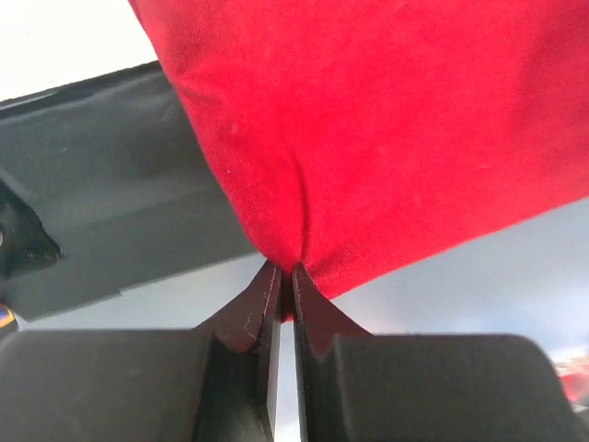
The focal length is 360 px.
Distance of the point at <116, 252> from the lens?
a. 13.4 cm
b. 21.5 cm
b. 21.5 cm
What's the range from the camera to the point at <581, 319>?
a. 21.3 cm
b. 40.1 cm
b. 40.1 cm
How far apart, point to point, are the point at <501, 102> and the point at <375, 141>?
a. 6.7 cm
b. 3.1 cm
a. 6.7 cm
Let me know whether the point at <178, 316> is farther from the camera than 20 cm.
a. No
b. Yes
b. Yes
